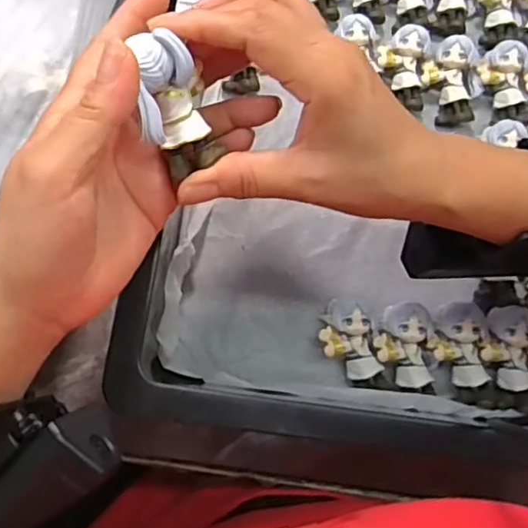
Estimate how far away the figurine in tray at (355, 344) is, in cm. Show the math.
Opposite edges: (337, 301), (360, 387)
Actual span ≈ 5.7 cm
Apparent span = √((360 - 337)² + (387 - 301)²) = 89 px
Focal length ≈ 610 px
Depth = focal length × actual span / apparent span = 610 × 5.7 / 89 = 39.1 cm
